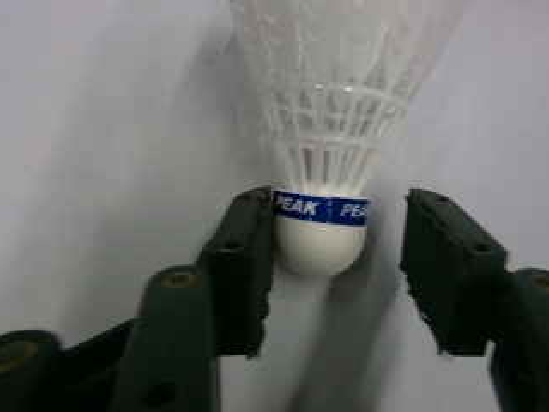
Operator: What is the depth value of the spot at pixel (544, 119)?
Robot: 12 cm.
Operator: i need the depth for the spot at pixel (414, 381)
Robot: 11 cm.
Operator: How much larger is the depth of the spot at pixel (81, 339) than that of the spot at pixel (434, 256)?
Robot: 3 cm.
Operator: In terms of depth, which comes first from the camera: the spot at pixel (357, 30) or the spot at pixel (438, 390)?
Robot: The spot at pixel (357, 30).
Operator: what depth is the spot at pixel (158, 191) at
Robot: 12 cm.
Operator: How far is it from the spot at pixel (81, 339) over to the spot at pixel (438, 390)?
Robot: 11 cm.
